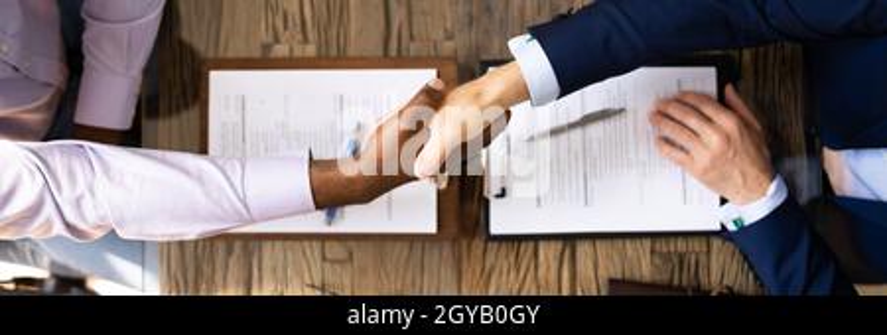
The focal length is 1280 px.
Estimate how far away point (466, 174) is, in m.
1.679
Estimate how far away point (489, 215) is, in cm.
168.0
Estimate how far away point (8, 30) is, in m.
1.603
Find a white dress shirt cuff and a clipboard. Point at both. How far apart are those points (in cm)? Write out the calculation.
White dress shirt cuff: at (535, 69), depth ≈ 148.9 cm
Clipboard: at (446, 196), depth ≈ 167.3 cm
Difference across the image ≈ 18.2 cm
Depth difference = 167.3 - 148.9 = 18.4 cm
Distance = √(difference across the image² + depth difference²) = √(18.2² + 18.4²) = 25.9 cm
